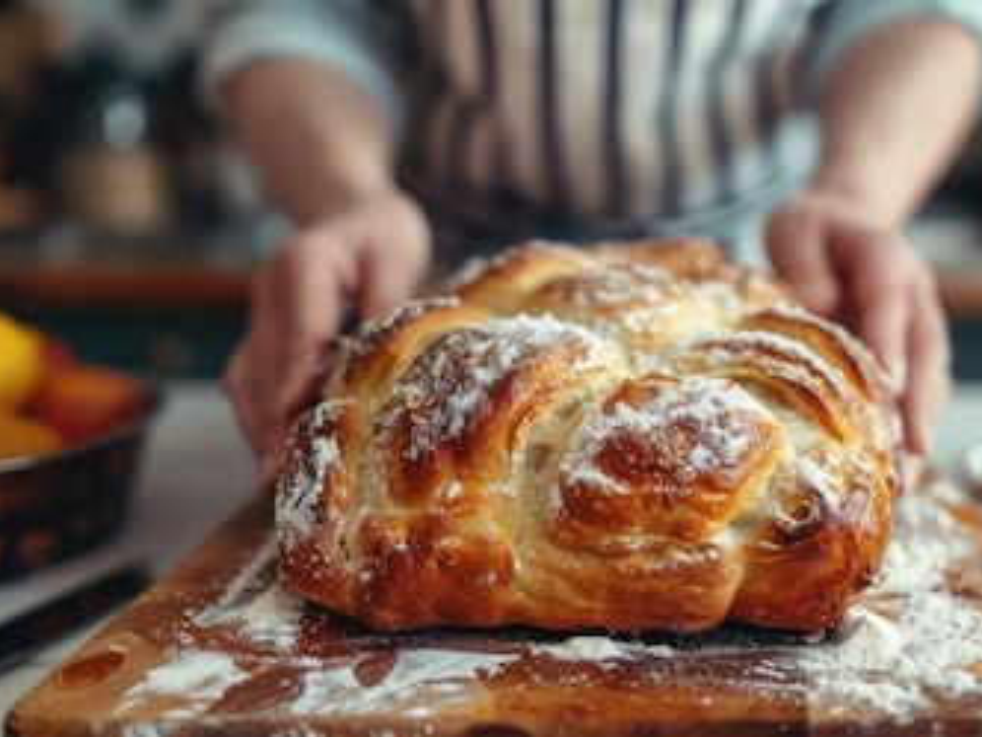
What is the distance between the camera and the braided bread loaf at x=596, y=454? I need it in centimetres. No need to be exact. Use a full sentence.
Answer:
The braided bread loaf at x=596, y=454 sits 85cm from the camera.
